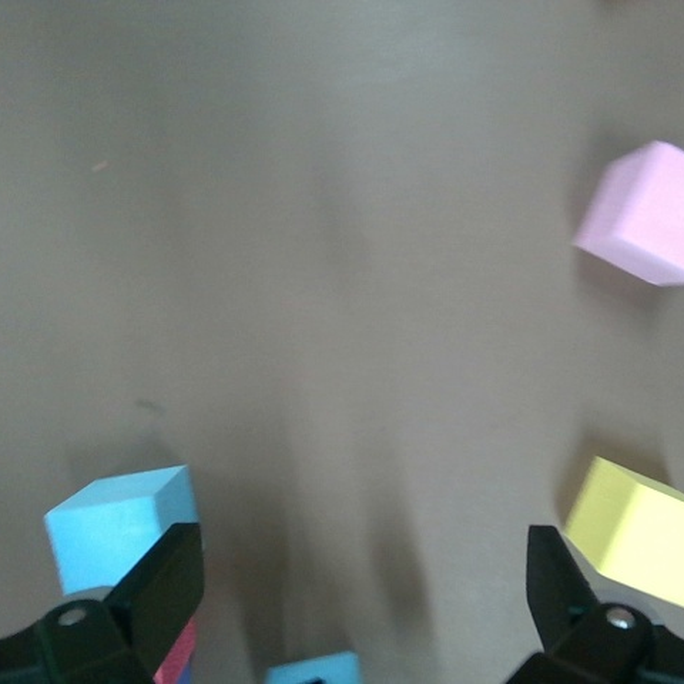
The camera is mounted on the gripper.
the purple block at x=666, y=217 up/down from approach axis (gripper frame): 12 centimeters up.
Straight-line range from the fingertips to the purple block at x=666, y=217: 26 centimeters.
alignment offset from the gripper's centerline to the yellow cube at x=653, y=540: 16 centimeters right; 7 centimeters down.
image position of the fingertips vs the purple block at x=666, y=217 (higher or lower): Lower.
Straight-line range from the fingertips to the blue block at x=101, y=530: 21 centimeters.
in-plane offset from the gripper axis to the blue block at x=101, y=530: 15 centimeters left; 5 centimeters down.
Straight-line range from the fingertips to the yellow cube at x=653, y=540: 24 centimeters.
